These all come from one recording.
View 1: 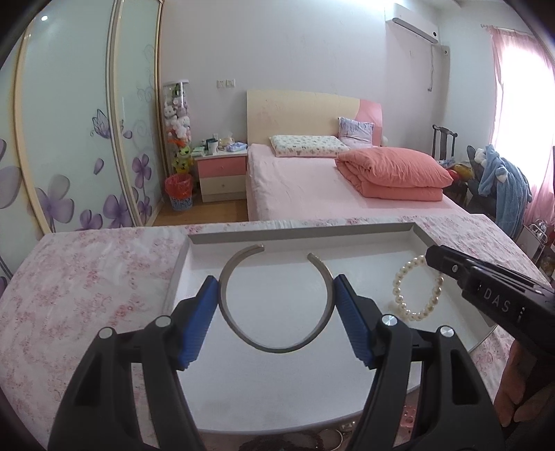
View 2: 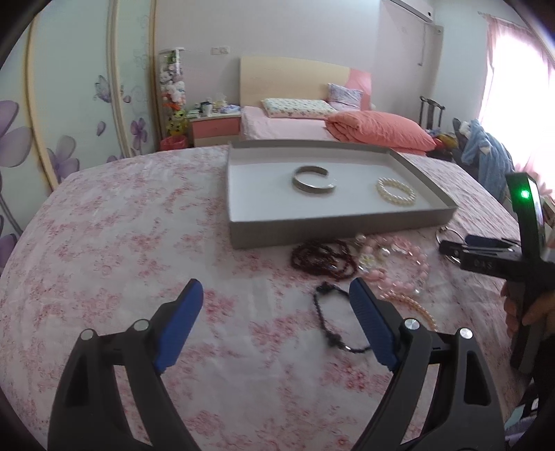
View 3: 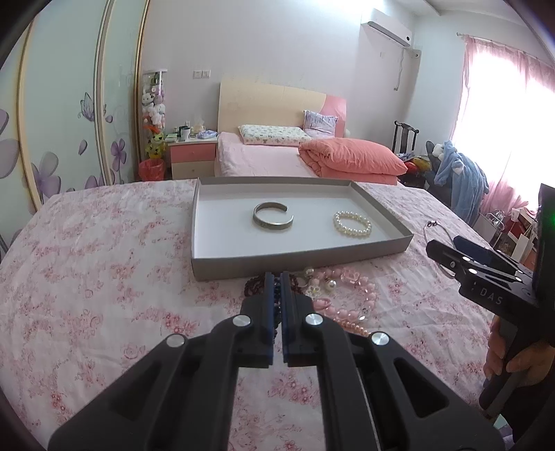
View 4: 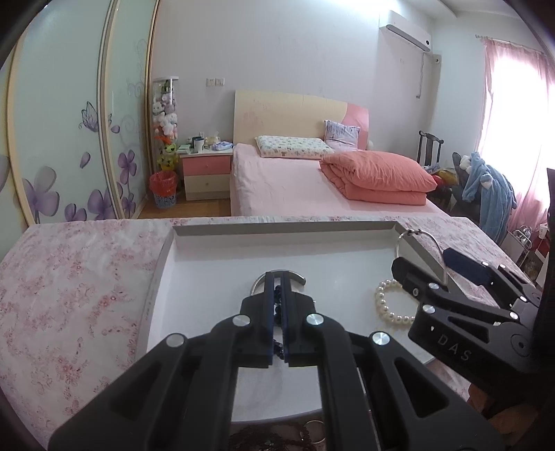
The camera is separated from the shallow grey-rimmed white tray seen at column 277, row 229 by 263 millimeters.
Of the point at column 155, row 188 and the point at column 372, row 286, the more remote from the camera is the point at column 155, row 188.
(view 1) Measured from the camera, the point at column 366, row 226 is 270 millimeters away.
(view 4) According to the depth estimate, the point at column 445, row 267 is 154 millimeters from the camera.
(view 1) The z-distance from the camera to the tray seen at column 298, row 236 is 260 millimeters.
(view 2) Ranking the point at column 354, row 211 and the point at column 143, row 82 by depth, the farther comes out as the point at column 143, row 82.
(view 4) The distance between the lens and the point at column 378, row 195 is 1134 millimeters.
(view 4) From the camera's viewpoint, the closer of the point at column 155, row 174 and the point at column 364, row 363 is the point at column 364, row 363.
